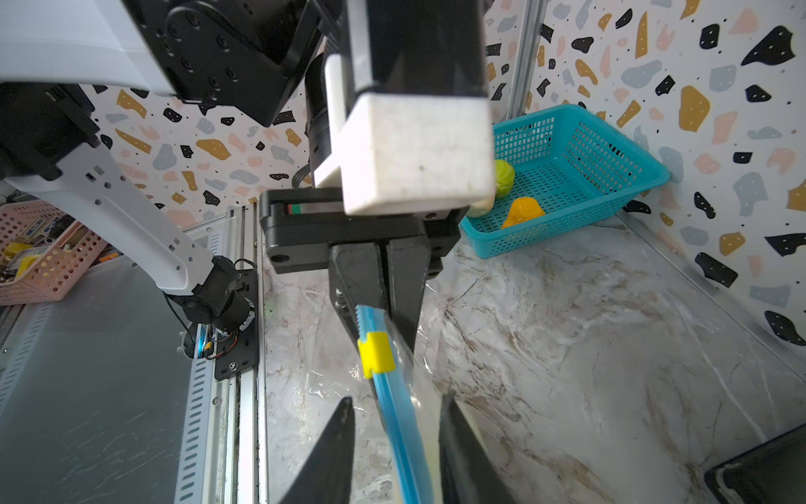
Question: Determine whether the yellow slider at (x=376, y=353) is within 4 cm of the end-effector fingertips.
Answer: yes

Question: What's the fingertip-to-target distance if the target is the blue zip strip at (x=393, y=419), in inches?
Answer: 0.3 in

